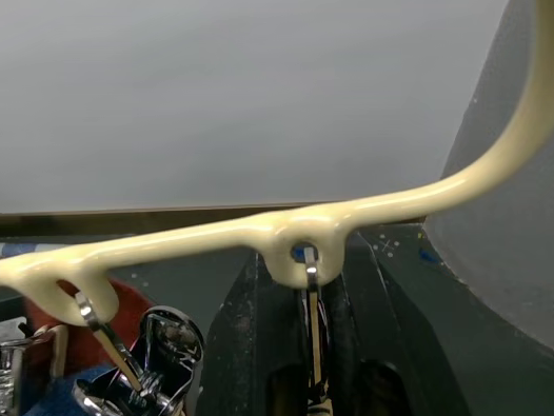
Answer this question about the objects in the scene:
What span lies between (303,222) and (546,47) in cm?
5.0

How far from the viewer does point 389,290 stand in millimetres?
73

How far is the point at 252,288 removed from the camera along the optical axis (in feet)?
0.244

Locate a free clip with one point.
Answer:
(140, 373)

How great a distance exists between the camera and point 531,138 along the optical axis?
2.93 inches

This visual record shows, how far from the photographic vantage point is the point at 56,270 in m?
0.071

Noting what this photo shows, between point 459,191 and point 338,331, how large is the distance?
31 millimetres

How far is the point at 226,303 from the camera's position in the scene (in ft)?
0.243

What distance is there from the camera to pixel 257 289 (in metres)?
0.074

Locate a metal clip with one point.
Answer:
(315, 336)

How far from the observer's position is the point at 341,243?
0.226 ft

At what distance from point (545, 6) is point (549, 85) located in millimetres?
13

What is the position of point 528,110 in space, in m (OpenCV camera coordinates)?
(0.045, -0.018, 0.074)

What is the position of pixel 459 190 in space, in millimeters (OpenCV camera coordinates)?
(31, -3, 70)

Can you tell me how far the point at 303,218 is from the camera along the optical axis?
0.067 metres
